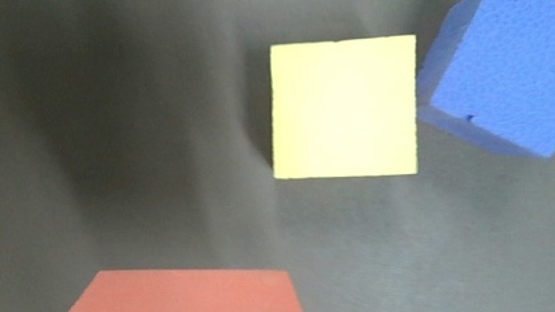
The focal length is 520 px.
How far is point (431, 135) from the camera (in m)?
0.282
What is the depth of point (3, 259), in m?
0.312
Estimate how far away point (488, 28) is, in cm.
21.7
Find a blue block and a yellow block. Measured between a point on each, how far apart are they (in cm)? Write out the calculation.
Blue block: pixel (515, 59), depth ≈ 21.8 cm
Yellow block: pixel (344, 94), depth ≈ 22.5 cm
Gap in the image plane ≈ 7.3 cm
Depth gap = 22.5 - 21.8 = 0.7 cm
Straight-line distance = sqrt(gap in the image plane^2 + depth gap^2) = sqrt(7.3^2 + 0.7^2) = 7.3 cm
